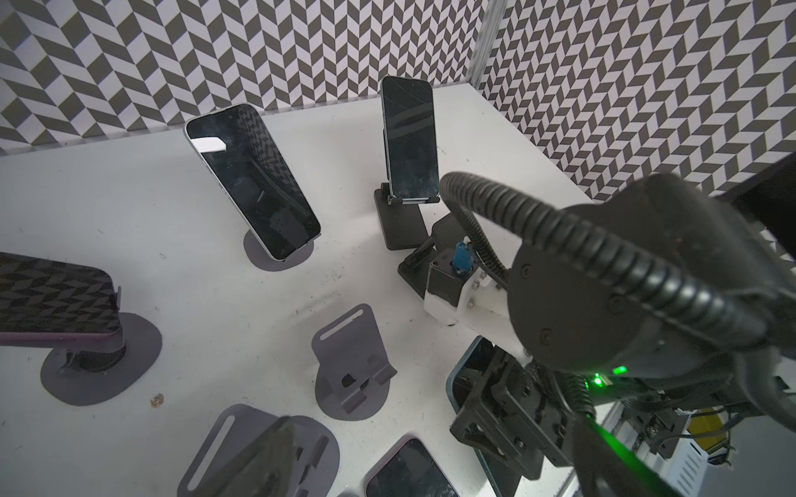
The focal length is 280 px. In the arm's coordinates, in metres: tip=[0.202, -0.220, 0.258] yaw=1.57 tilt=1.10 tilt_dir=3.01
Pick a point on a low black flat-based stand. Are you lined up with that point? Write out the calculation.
Low black flat-based stand: at (402, 221)
Going straight down, the gripper lands at: (366, 459)
Error right in the image: about 0.026 m
Error up in the image: about 0.307 m
Image right, in the arm's axes = (cos(yaw), sin(yaw)) = (cos(1.57), sin(1.57)) = (0.001, 1.000)
Image up, in the arm's axes = (-sin(yaw), cos(yaw)) = (-1.000, 0.001)
Move = error right * image right + error up * image up = 0.026 * (0.001, 1.000) + 0.307 * (-1.000, 0.001) = (-0.307, 0.026) m
Goal = tip + move = (0.202, -0.220) + (-0.307, 0.026) = (-0.105, -0.194) m
Length of the move = sqrt((-0.307)^2 + 0.026^2) = 0.308 m
Lined up (within 0.02 m)? 0.308 >= 0.02, so no
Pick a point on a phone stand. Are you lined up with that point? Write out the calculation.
Phone stand: at (258, 259)
Going straight down, the gripper lands at: (366, 459)
Error right in the image: about -0.166 m
Error up in the image: about 0.209 m
Image right, in the arm's axes = (cos(yaw), sin(yaw)) = (cos(1.57), sin(1.57)) = (0.001, 1.000)
Image up, in the arm's axes = (-sin(yaw), cos(yaw)) = (-1.000, 0.001)
Move = error right * image right + error up * image up = -0.166 * (0.001, 1.000) + 0.209 * (-1.000, 0.001) = (-0.209, -0.166) m
Goal = tip + move = (0.202, -0.220) + (-0.209, -0.166) = (-0.007, -0.386) m
Length of the move = sqrt((-0.209)^2 + (-0.166)^2) = 0.267 m
Lined up (within 0.02 m)? 0.267 >= 0.02, so no
